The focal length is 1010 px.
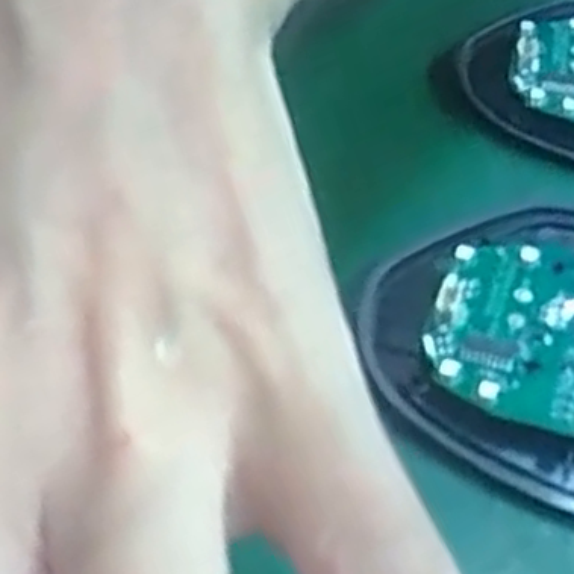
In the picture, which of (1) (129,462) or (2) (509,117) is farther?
(2) (509,117)

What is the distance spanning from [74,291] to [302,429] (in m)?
0.027

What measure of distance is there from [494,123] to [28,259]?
0.521ft

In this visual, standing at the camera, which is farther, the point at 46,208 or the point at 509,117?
the point at 509,117

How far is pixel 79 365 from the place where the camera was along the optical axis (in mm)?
104

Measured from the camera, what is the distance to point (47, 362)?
0.104 m

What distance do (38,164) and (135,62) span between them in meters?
0.018

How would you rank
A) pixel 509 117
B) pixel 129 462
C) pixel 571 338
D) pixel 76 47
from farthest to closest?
1. pixel 509 117
2. pixel 571 338
3. pixel 76 47
4. pixel 129 462

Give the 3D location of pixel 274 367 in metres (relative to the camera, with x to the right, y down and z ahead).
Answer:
(-0.001, 0.009, 0.110)

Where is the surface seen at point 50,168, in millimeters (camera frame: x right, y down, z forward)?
(-25, -13, 113)

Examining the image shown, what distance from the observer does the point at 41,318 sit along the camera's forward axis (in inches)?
4.15

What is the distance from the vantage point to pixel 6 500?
0.100 metres

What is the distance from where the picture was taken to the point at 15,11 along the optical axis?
0.121 metres

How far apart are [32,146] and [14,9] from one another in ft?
0.061

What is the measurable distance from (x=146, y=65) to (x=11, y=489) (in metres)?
0.051

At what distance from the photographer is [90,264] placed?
10.9 centimetres

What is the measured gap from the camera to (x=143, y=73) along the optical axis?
120 mm

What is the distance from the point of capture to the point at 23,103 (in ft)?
0.380

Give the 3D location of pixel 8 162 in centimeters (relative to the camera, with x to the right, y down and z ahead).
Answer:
(-3.0, -1.3, 11.2)

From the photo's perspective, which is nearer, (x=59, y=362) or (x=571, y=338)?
(x=59, y=362)

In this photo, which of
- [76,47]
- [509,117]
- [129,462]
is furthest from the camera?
[509,117]

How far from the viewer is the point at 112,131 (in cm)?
11.7
